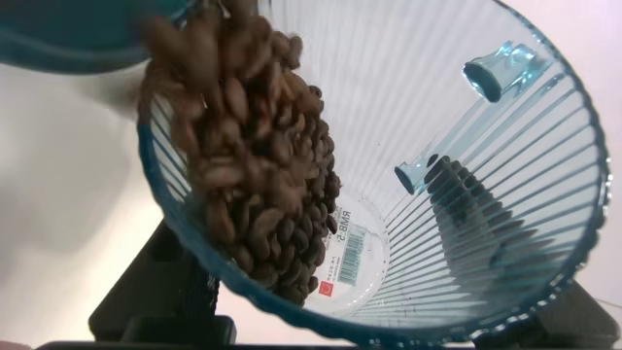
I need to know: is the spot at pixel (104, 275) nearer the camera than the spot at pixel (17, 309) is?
no
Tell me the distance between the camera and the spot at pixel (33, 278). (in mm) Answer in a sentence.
The image puts the spot at pixel (33, 278) at a depth of 177 mm.
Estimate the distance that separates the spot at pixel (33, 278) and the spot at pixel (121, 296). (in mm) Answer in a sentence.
The distance of the spot at pixel (33, 278) from the spot at pixel (121, 296) is about 161 mm.
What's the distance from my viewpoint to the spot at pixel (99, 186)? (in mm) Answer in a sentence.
In this image, the depth of the spot at pixel (99, 186) is roughly 210 mm.
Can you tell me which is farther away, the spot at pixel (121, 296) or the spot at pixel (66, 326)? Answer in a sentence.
Measured from the camera, the farther of the spot at pixel (121, 296) and the spot at pixel (66, 326) is the spot at pixel (66, 326).
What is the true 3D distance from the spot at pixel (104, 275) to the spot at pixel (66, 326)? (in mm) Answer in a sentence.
The distance from the spot at pixel (104, 275) to the spot at pixel (66, 326) is 41 mm.
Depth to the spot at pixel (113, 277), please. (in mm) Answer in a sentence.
The distance between the lens and the spot at pixel (113, 277) is 266 mm.
